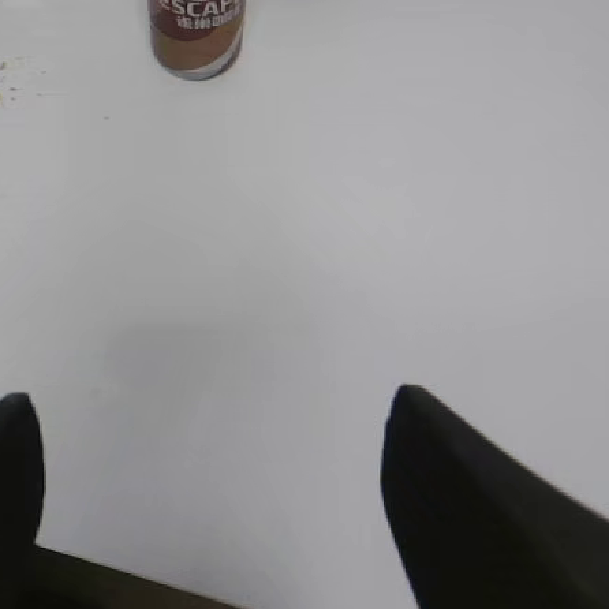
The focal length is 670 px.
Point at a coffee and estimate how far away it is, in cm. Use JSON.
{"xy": [197, 36], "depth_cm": 38.0}
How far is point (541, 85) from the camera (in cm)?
42.3
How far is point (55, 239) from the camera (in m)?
0.369
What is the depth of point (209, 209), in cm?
37.9
